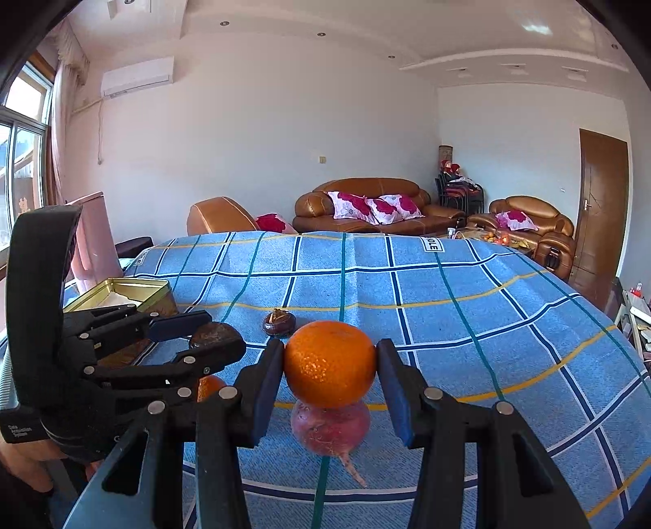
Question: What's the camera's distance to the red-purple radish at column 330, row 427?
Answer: 130mm

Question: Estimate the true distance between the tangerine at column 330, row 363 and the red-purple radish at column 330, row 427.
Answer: 61mm

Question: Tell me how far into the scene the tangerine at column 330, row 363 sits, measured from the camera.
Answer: 101mm

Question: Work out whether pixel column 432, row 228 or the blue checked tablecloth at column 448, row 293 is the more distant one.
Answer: pixel column 432, row 228

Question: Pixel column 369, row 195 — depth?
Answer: 2873mm

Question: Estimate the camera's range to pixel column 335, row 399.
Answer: 98mm

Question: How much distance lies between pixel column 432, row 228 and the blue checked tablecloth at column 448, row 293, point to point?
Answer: 2604mm

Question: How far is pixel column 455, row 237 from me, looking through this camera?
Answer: 1540mm

